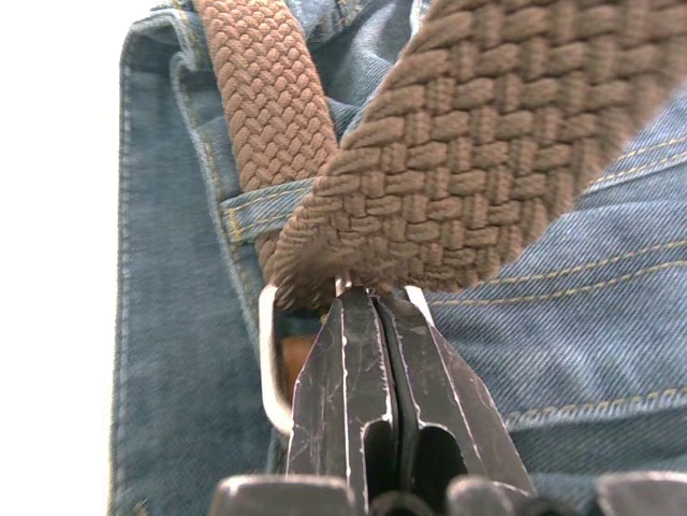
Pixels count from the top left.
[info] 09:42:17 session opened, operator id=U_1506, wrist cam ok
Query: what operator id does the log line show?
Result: U_1506
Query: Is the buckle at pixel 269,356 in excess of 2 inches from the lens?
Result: yes
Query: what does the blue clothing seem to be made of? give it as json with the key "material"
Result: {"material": "denim"}
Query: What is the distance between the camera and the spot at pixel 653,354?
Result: about 4.2 inches
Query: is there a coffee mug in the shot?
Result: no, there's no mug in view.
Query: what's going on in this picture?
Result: a dark, scuffed gripper is up against a brown woven belt and its metal buckle, with the belt threaded through a loop on some blue jeans.
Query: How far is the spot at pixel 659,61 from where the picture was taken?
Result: about 2.2 inches
